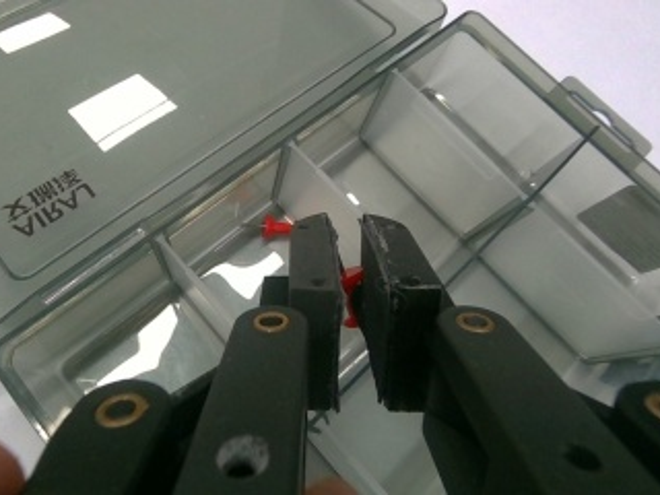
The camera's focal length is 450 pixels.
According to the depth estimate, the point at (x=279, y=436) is fifty-one millimetres from the camera.
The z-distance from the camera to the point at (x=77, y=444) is fifty-one millimetres.
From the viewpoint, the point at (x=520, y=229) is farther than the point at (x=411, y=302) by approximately eighty-one millimetres.
